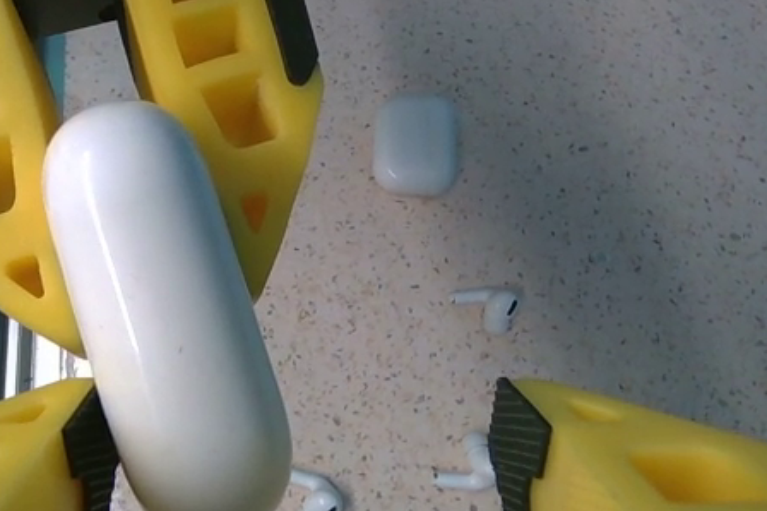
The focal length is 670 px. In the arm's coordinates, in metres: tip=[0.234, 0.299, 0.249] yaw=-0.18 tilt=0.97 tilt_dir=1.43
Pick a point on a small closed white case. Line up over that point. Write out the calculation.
Small closed white case: at (415, 144)
Going straight down, the gripper lands at: (305, 413)
Gap right in the picture ≈ 0.047 m
Gap up in the picture ≈ 0.170 m
Picture right, in the arm's axes = (cos(yaw), sin(yaw)) = (cos(-0.18), sin(-0.18)) = (0.984, -0.179)
Picture up, in the arm's axes = (-sin(yaw), cos(yaw)) = (0.179, 0.984)
Move = gap right × picture right + gap up × picture up = 0.047 × (0.984, -0.179) + 0.170 × (0.179, 0.984) = (0.077, 0.159) m
Target = tip + move = (0.234, 0.299) + (0.077, 0.159) = (0.311, 0.458) m
Length of the move = √(0.077² + 0.159²) = 0.177 m
Lined up before moving (within 0.02 m)? 0.177 ≥ 0.02, so no
